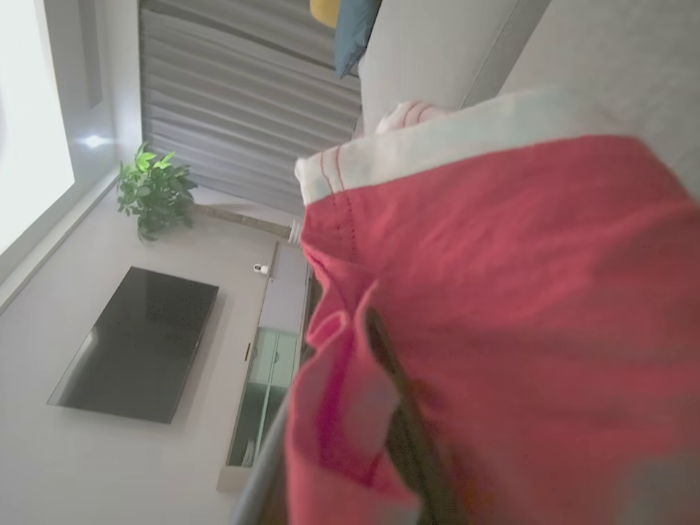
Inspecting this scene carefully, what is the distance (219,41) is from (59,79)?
4.295 ft

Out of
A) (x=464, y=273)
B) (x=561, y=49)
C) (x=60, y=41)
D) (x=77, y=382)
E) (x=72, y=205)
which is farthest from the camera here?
(x=72, y=205)

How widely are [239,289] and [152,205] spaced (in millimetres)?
1094

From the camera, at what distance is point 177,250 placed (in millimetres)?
3273

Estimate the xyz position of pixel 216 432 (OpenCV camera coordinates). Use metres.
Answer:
(-0.873, 1.116, 2.261)

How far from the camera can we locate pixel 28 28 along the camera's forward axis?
227.4cm

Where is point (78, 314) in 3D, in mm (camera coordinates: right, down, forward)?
(-2002, 382, 2576)

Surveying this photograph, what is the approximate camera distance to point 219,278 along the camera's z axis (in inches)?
125.22

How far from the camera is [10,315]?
2.421m

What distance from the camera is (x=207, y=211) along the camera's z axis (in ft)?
11.980

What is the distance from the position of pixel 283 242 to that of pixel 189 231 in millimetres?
926

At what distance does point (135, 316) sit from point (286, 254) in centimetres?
129.7

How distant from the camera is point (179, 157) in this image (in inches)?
155.48

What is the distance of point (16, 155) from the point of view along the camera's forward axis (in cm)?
246.4

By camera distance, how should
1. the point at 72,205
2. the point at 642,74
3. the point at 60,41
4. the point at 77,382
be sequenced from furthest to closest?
1. the point at 72,205
2. the point at 60,41
3. the point at 77,382
4. the point at 642,74

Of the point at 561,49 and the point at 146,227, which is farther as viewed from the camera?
the point at 146,227

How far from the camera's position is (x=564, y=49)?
22.8 centimetres

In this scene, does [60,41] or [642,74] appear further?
[60,41]

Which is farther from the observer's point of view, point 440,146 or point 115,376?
point 115,376

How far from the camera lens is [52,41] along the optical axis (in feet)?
8.484

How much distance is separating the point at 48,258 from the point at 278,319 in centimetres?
194.3

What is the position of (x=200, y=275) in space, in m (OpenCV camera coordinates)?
(-1.310, 0.114, 3.148)

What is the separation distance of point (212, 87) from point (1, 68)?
5.412 feet
